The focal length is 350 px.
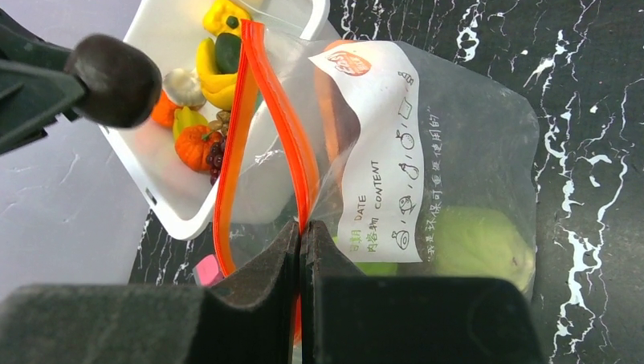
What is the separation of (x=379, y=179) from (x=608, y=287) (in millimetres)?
260

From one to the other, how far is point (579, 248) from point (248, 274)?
12.77 inches

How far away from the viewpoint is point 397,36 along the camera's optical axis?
0.46m

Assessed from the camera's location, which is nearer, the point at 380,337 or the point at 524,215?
the point at 380,337

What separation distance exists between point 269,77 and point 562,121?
0.31 meters

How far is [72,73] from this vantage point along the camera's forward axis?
8.73 inches

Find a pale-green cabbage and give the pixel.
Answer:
(478,240)

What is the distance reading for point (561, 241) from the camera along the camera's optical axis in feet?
1.01

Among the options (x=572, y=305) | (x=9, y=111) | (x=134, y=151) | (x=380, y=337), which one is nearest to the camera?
(x=380, y=337)

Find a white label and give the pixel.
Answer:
(381, 151)

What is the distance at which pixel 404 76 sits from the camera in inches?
6.86

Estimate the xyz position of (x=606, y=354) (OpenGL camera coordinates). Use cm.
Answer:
(22.9, -13.9, -27.5)

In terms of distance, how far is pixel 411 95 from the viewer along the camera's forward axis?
0.569 ft

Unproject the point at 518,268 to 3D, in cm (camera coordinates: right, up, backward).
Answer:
(17.3, -7.7, -30.4)

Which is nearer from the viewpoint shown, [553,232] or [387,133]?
[387,133]

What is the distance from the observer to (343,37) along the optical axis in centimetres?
51.1

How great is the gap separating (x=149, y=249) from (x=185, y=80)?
33.1cm

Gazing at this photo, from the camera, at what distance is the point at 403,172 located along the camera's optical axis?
0.17m

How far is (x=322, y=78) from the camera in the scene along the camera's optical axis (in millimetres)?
166
